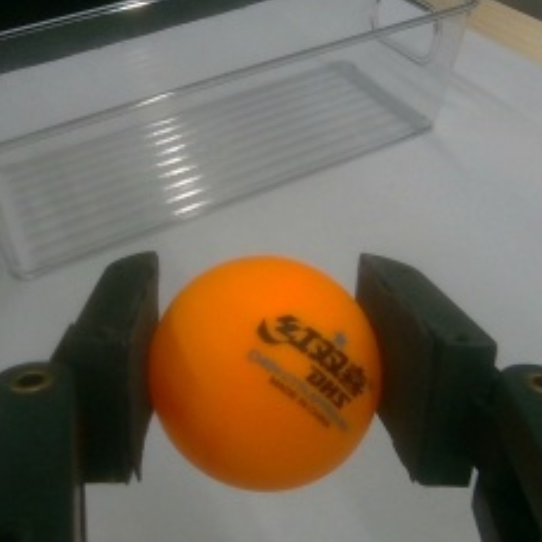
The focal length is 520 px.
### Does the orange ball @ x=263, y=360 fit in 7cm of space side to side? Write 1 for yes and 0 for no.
1

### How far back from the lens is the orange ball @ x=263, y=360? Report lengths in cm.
6.6

